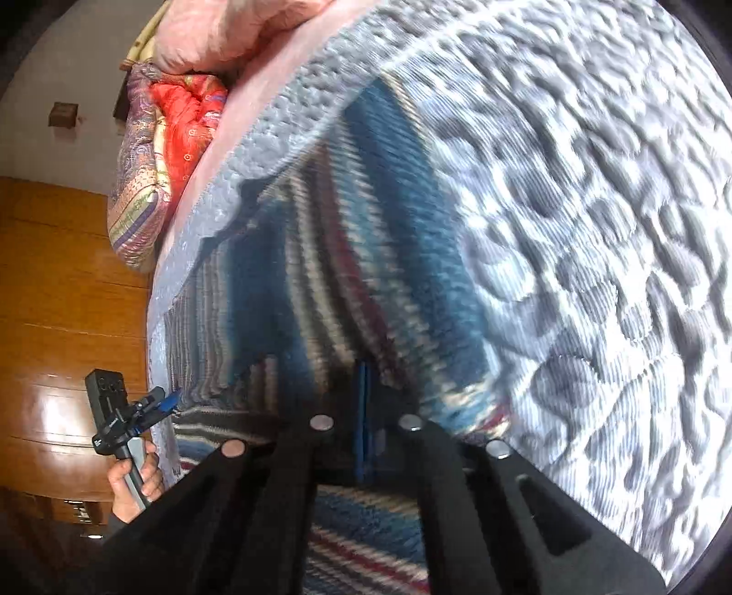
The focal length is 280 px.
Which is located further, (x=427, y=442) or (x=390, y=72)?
(x=390, y=72)

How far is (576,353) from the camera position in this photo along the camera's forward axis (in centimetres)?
8.4

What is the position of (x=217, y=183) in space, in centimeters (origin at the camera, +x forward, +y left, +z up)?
(40.7, 26.3, 20.6)

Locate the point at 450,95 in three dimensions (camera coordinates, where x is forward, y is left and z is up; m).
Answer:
(0.128, -0.048, 0.121)

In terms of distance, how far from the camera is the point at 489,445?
71mm

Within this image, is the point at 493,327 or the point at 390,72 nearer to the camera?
the point at 493,327

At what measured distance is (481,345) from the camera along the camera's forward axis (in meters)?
0.10

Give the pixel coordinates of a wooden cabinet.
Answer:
[60, 298]

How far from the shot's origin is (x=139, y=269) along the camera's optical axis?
0.79 meters

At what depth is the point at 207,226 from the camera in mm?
400

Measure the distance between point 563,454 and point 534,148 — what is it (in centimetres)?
13.1

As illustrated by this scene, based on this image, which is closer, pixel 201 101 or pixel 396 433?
pixel 396 433

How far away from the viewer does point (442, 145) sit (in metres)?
0.13

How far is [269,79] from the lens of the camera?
35.6cm

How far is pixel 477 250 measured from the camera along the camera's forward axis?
113 millimetres

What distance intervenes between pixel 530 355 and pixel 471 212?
0.07m

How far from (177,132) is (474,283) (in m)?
0.82

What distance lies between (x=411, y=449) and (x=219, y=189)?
0.47 m

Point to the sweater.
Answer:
(366, 238)
